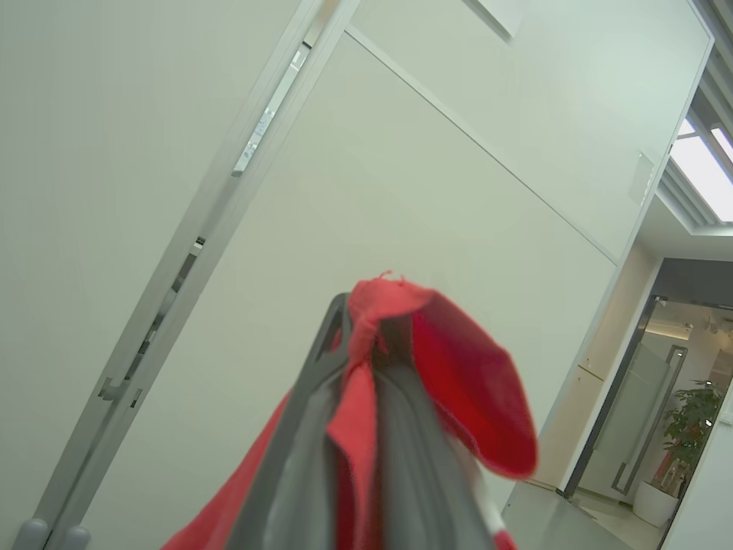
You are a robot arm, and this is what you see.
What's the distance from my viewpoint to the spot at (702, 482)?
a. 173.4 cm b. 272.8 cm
b
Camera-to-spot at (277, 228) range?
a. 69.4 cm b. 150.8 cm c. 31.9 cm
a
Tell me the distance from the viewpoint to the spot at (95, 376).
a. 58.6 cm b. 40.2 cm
a
